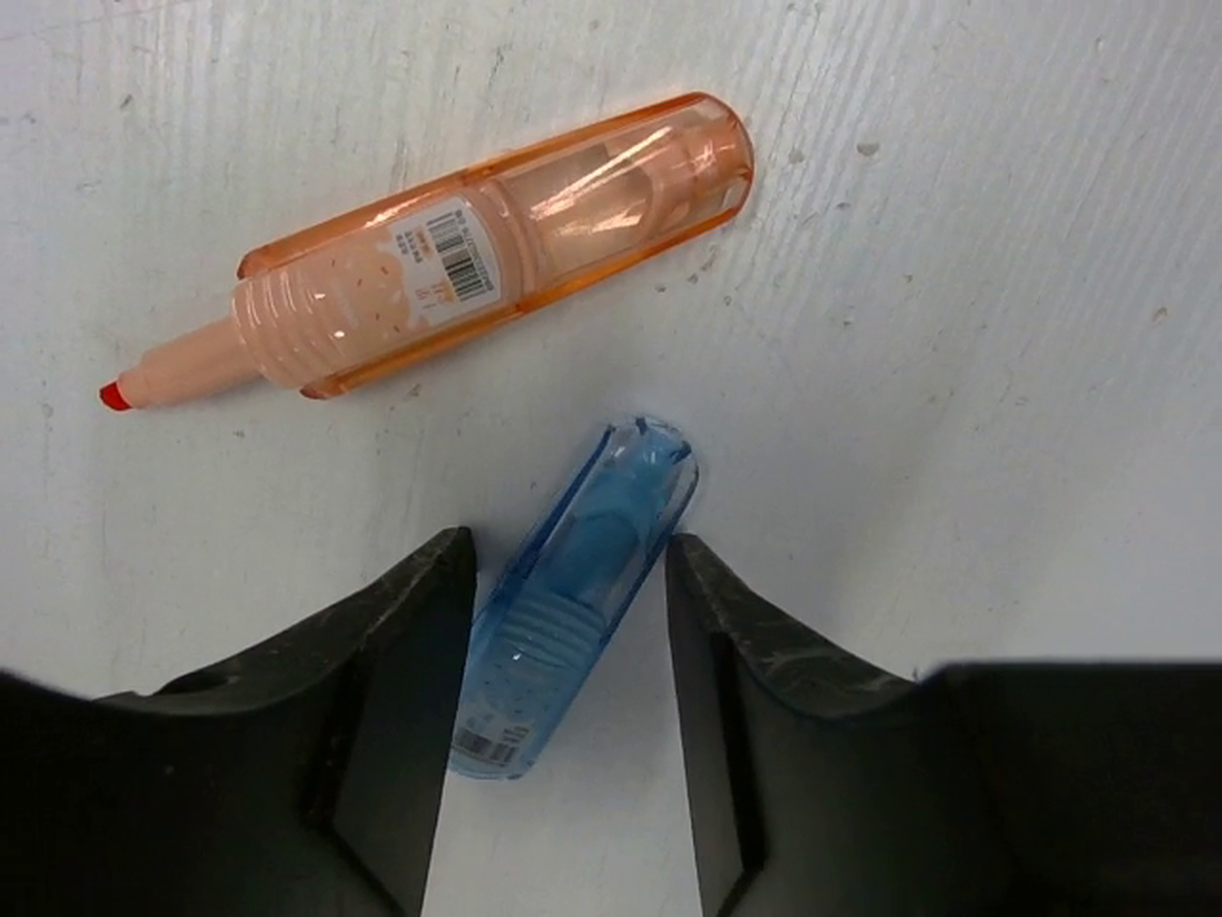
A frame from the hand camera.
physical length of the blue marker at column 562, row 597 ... 3.2 inches.
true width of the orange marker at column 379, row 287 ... 1.0 inches.
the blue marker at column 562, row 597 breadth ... 1.0 inches.
